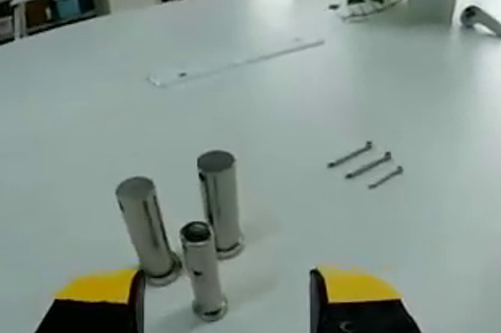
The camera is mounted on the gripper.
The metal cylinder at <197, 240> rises 2.5 inches from the tabletop.
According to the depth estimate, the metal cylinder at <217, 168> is 6.6 inches from the camera.
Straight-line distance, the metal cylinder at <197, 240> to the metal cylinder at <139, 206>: 1.5 inches.
